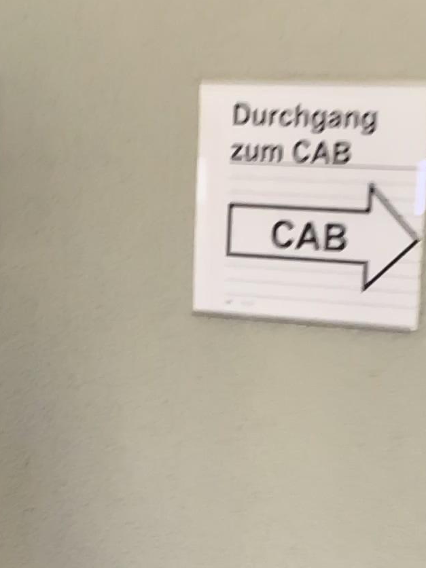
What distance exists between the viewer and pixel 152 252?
3.39 ft

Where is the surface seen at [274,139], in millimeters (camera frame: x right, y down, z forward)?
(55, -127, 981)

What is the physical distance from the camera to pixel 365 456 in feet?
3.16

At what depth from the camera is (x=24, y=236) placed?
1080mm

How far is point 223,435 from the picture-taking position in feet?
3.33

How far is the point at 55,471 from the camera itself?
1.08m

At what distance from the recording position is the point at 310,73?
3.17 feet

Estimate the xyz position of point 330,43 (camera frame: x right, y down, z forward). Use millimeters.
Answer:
(102, -207, 957)

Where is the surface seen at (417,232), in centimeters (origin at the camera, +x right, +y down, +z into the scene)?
(17, -4, 93)

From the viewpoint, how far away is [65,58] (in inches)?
41.5

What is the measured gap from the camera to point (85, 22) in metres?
1.04

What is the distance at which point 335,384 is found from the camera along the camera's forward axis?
3.18 ft
